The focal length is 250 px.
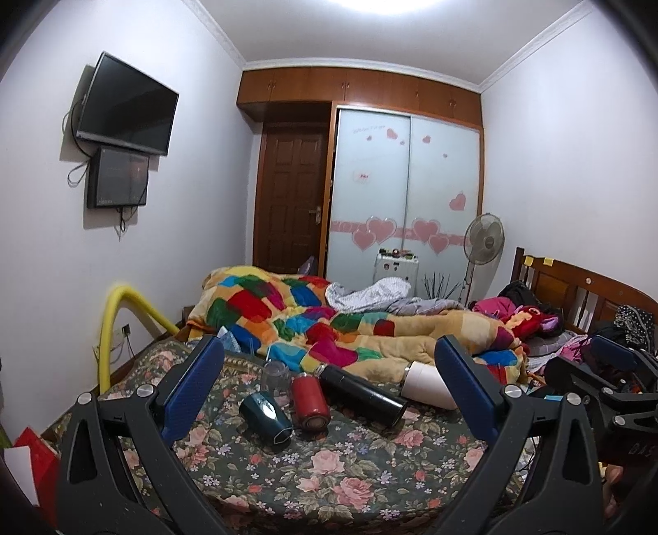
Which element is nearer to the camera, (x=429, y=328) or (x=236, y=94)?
(x=429, y=328)

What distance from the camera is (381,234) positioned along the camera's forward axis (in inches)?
92.32

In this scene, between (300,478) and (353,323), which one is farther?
(353,323)

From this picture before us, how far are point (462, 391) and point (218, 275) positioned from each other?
4.008 feet

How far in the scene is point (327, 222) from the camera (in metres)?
2.338

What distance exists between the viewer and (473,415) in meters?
0.070

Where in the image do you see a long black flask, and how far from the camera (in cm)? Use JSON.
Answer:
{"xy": [362, 391], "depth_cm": 44.5}

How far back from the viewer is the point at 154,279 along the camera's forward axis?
1376 millimetres

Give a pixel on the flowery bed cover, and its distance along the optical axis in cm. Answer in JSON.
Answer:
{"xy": [350, 465], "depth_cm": 32.3}

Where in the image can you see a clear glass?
[274, 377]

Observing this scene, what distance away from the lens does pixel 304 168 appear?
9.354 ft

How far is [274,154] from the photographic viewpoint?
284.8 centimetres

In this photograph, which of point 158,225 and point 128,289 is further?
point 158,225

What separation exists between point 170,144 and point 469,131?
8.859 feet

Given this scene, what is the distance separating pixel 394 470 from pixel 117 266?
1.487 meters

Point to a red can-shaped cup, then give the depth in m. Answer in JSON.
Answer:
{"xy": [309, 401], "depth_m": 0.413}

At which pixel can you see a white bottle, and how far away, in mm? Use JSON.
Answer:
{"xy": [428, 385], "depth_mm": 448}

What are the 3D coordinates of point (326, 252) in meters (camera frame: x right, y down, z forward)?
(-0.033, -0.120, 2.415)

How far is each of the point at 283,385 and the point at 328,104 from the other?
8.230 ft

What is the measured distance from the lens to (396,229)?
7.629ft

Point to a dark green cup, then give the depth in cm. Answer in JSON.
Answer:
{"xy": [266, 416], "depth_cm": 36.3}

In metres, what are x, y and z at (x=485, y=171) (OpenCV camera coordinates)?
(1.578, -0.947, 2.093)

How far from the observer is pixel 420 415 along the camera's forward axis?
0.436 m
